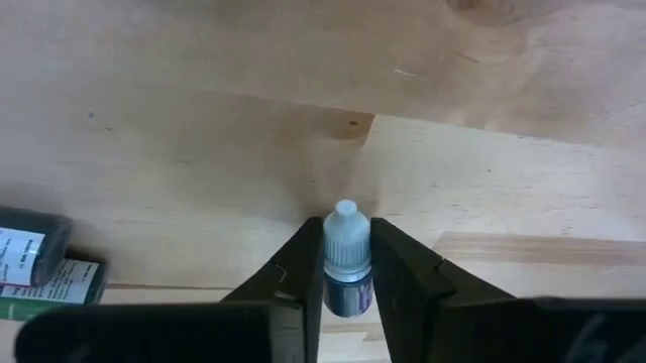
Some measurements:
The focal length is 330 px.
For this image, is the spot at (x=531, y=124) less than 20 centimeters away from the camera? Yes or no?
Yes
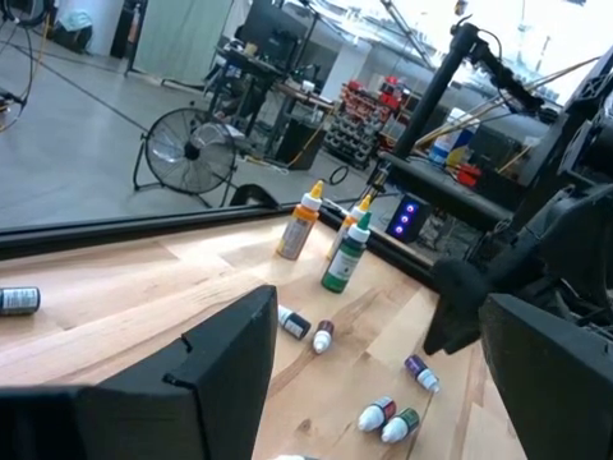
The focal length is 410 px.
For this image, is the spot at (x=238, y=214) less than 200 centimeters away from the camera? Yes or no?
Yes
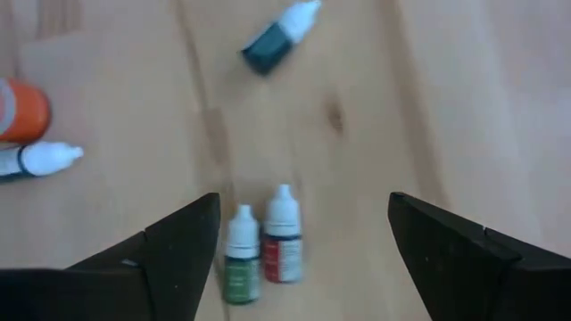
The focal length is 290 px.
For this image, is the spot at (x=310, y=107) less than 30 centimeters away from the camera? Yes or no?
Yes
